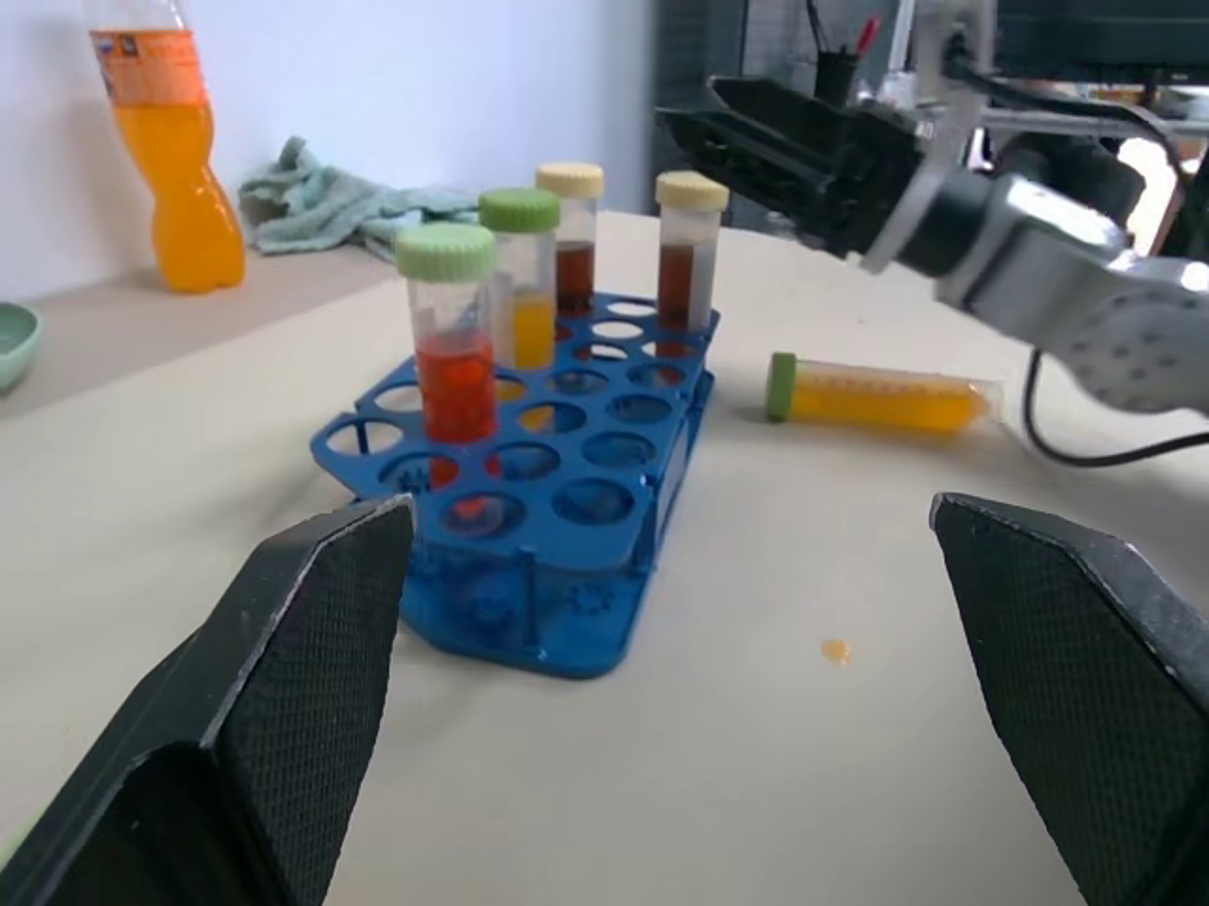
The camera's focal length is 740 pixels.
The true width of the green cap seen at (439,253) is 3.1 cm.
Seen from the camera, the green cap seen at (439,253) lies at a depth of 23.8 cm.
